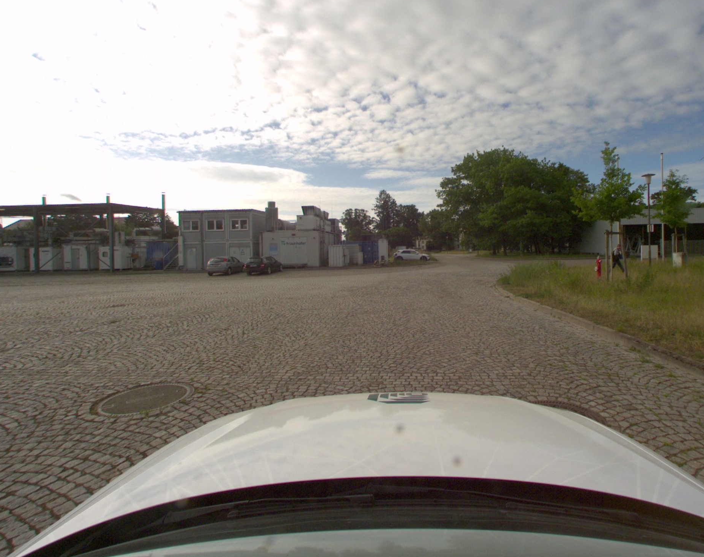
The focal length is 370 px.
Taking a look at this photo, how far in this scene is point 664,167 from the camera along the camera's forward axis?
24.0m

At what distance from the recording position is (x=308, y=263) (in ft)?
120

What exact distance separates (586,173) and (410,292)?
52540 millimetres

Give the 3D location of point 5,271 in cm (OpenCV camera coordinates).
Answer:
(-3685, -93, 4407)

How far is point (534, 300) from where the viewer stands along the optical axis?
10.2m

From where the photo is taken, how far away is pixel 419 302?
1109cm

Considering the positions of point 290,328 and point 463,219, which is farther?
point 463,219

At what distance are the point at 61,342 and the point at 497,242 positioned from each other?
53.6 metres

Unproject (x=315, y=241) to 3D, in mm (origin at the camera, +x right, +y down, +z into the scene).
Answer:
(-3398, -3549, 36207)

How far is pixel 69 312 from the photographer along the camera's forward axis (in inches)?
431

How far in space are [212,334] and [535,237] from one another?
55.6 metres

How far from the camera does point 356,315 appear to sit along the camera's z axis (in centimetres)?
914

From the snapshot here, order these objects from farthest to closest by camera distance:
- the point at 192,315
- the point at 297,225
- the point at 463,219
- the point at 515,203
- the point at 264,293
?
1. the point at 463,219
2. the point at 515,203
3. the point at 297,225
4. the point at 264,293
5. the point at 192,315

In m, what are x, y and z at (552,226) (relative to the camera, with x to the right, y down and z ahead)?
(25.87, -6.52, 44.32)

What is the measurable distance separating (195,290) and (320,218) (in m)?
23.8

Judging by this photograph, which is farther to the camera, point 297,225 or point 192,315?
point 297,225

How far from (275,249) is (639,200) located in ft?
99.7

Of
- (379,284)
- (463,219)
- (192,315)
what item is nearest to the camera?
(192,315)

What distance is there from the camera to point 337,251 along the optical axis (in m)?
35.9

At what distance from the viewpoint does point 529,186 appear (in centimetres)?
5037

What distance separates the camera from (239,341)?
680cm

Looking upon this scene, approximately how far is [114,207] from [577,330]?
47.6m

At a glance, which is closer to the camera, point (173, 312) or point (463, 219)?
point (173, 312)
